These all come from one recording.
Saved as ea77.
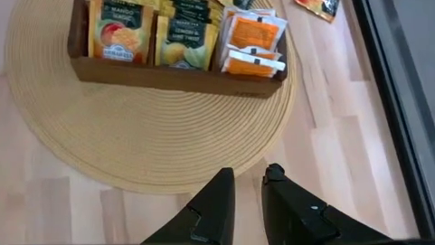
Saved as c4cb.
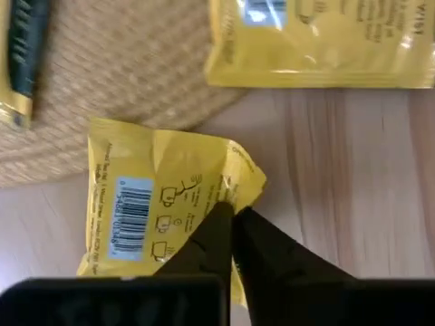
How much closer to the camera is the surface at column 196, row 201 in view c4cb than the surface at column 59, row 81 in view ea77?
24.9 cm
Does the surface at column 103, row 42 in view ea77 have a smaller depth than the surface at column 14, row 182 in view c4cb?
nope
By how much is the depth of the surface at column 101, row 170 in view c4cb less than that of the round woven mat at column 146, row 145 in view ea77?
26.0 cm
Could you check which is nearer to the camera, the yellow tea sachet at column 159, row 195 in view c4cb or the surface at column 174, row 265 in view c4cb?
the surface at column 174, row 265 in view c4cb
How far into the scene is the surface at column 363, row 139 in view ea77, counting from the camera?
42.8 cm
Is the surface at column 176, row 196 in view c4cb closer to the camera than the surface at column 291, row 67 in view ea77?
yep
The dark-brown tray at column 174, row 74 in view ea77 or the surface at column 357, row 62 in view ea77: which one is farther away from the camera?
the surface at column 357, row 62 in view ea77
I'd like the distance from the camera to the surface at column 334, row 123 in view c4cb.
10.6 cm
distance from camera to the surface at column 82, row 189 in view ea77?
32.4 cm
